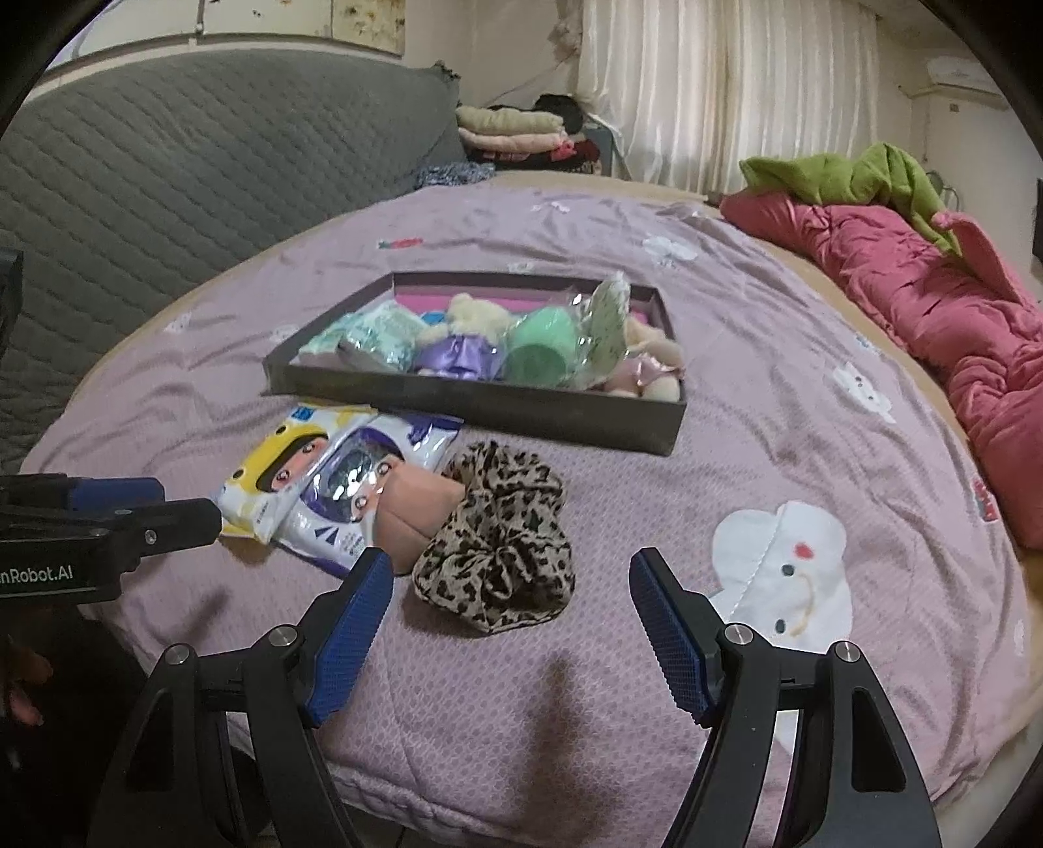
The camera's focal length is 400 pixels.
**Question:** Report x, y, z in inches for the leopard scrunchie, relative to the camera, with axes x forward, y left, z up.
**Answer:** (6.2, 0.3, -1.8)

